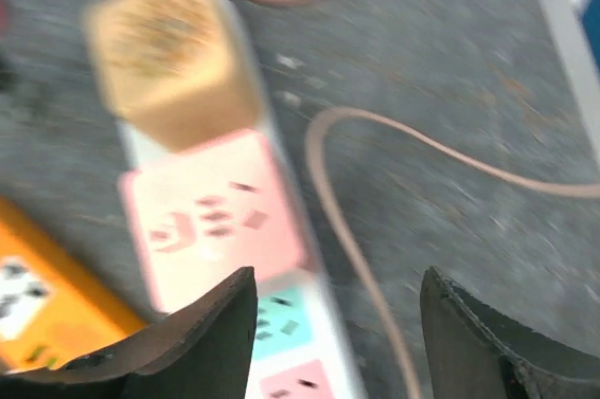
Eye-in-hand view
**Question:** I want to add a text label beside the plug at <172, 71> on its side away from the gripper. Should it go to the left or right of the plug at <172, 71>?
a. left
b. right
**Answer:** a.

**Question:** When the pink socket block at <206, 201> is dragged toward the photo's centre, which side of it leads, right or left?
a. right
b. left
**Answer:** a.

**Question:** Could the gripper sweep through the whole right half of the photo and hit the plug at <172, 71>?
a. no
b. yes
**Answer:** a.

